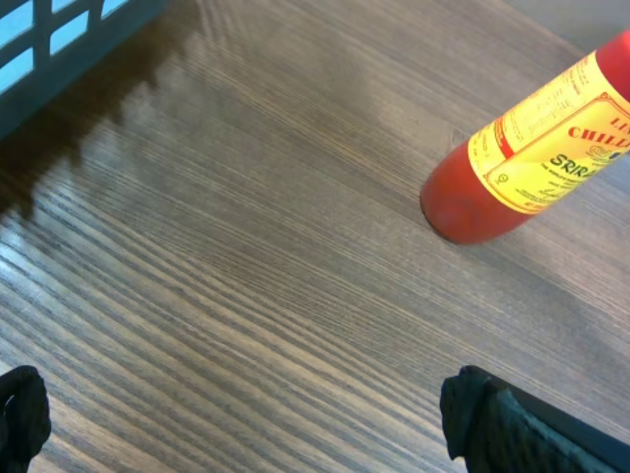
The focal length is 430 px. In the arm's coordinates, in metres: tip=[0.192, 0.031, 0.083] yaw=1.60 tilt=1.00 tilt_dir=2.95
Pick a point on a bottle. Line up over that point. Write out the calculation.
Bottle: at (587, 117)
Where the gripper would land: (173, 426)
Error right in the picture ~ 0.163 m
Error up in the picture ~ 0.129 m
Picture right, in the arm's axes = (cos(yaw), sin(yaw)) = (cos(1.60), sin(1.60)) = (-0.029, 1.000)
Picture up, in the arm's axes = (-sin(yaw), cos(yaw)) = (-1.000, -0.029)
Move = error right * picture right + error up * picture up = 0.163 * (-0.029, 1.000) + 0.129 * (-1.000, -0.029) = (-0.134, 0.159) m
New position = tip + move = (0.192, 0.031) + (-0.134, 0.159) = (0.058, 0.190) m
Length of the move = sqrt((-0.134)**2 + 0.159**2) = 0.208 m
Lined up before the move (within 0.02 m)? 0.208 >= 0.02, so no
